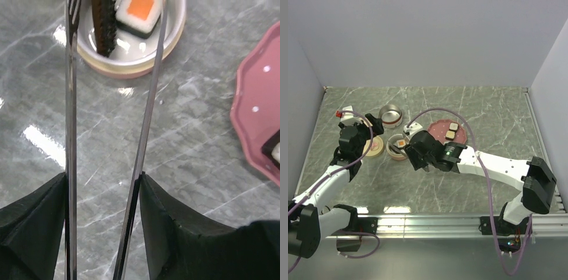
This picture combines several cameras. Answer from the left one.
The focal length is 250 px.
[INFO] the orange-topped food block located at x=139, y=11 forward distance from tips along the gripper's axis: 18 cm.
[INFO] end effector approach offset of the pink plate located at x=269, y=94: 13 cm.
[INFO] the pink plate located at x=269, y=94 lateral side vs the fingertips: Right.
